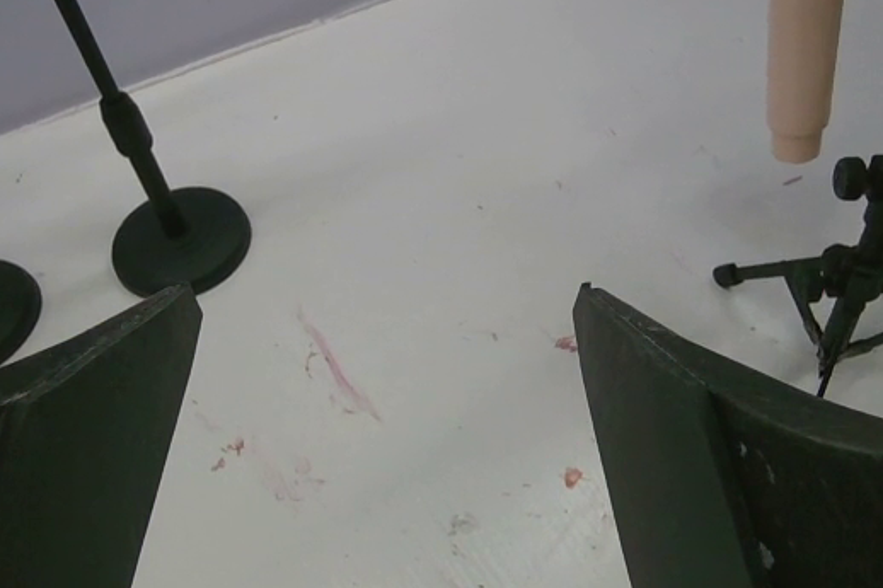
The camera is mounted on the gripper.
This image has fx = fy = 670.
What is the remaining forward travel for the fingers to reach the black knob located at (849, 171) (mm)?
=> 148 millimeters
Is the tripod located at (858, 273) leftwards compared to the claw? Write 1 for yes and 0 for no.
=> 0
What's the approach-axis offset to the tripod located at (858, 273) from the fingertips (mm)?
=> 130 millimeters
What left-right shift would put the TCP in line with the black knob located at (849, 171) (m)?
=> Right by 0.223 meters
